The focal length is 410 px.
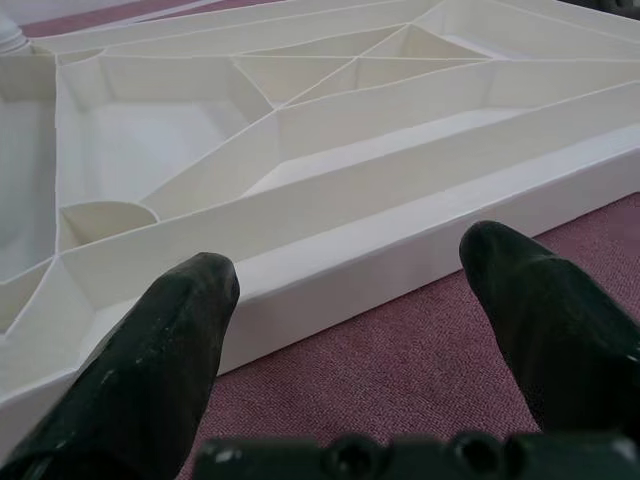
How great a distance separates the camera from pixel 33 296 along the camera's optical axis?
0.387 feet

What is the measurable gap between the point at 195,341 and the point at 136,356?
14mm

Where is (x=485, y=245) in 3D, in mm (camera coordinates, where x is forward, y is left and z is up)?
(93, -38, -2)

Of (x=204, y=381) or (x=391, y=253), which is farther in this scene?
(x=391, y=253)

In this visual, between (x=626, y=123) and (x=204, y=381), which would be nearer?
(x=204, y=381)

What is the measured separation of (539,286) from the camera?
7.2cm

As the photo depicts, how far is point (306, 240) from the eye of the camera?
14.0 cm

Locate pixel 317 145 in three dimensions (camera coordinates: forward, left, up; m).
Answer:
(0.195, 0.002, 0.043)

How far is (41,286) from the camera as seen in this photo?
4.87 inches

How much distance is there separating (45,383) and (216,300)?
0.142 ft

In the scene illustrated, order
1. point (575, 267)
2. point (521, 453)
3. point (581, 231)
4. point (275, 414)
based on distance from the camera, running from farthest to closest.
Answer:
point (581, 231)
point (275, 414)
point (575, 267)
point (521, 453)

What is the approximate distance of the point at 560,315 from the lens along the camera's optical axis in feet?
0.22

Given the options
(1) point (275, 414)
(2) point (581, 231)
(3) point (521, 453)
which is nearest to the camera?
(3) point (521, 453)

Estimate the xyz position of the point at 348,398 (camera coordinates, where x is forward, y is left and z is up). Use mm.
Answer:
(129, -9, -52)

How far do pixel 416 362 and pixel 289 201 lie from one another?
0.07 metres

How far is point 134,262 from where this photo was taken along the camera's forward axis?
0.385 feet

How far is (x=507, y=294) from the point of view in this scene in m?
0.08

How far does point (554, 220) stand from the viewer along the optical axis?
0.17 m

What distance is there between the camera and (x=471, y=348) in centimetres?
14.4

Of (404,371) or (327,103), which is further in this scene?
(327,103)

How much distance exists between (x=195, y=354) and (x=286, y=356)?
7.0cm

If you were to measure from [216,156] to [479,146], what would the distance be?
106 millimetres
